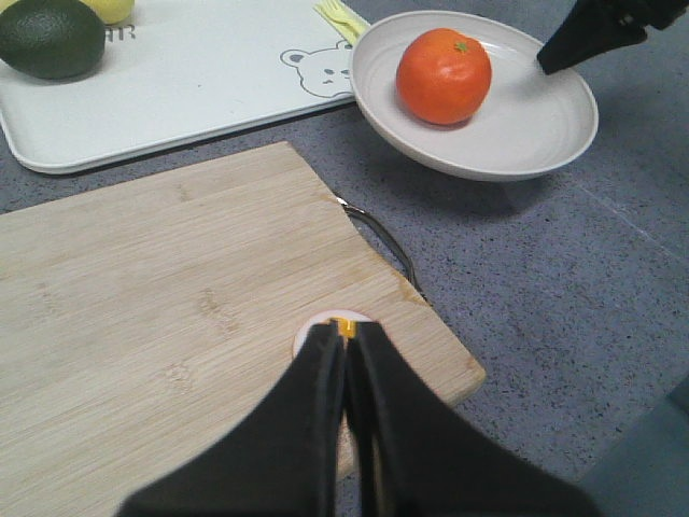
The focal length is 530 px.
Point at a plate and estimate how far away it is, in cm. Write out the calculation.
Location: (534, 123)
Opposite edges: (351, 57), (592, 137)
Span in the image = √((592 − 351)² + (137 − 57)²) = 254 px
Physical span ≈ 18.9 cm
Depth = focal length × physical span ÷ span in the image = 530 × 18.9 ÷ 254 = 39.4 cm
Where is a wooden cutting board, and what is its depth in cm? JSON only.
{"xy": [158, 293], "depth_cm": 31.2}
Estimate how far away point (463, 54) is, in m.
0.39
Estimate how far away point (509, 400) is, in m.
0.31
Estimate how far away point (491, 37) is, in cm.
47.8
